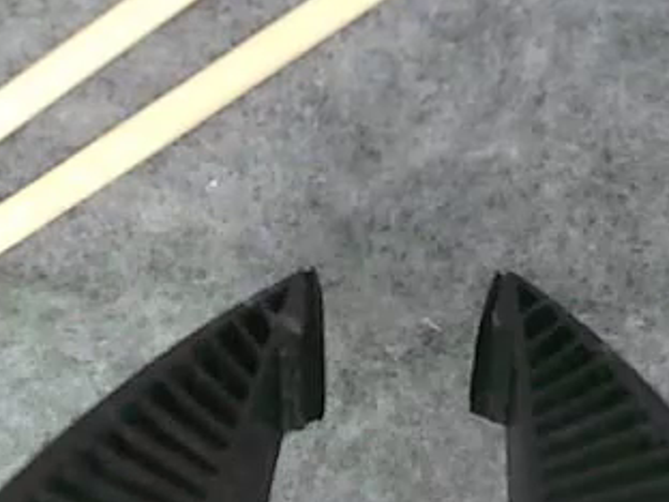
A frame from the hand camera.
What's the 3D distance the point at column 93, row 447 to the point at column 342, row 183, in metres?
Straight line: 0.06 metres.
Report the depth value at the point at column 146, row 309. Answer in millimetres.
141 millimetres.
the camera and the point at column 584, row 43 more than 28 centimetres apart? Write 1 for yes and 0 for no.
0
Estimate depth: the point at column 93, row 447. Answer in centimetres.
It's roughly 10 centimetres from the lens.
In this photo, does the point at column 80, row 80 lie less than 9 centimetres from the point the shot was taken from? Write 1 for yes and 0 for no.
0
